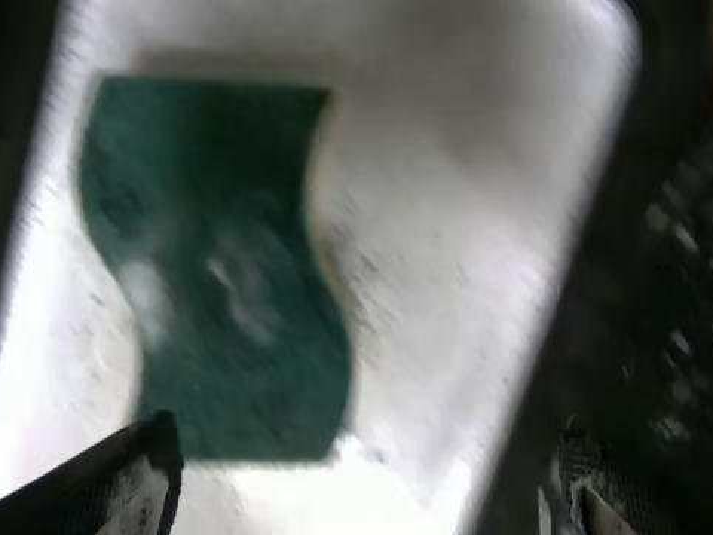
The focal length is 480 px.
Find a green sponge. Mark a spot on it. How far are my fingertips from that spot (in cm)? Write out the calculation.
Where the fingertips would meet: at (366, 440), depth ≈ 9.5 cm
Green sponge: at (213, 268), depth ≈ 13.8 cm
Forward = object depth − fingertip depth = 13.8 − 9.5 = 4.3 cm
Right of the fingertips ≈ -4.4 cm
Down from the fingertips ≈ -3.4 cm
Total distance = √(forward² + right² + down²) = √(4.3² + (-4.4)² + (-3.4)²) = 7.0 cm
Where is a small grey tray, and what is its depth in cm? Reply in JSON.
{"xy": [487, 208], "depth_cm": 16.5}
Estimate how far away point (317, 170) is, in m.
0.16
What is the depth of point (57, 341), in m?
0.16
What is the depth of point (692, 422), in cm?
18.4
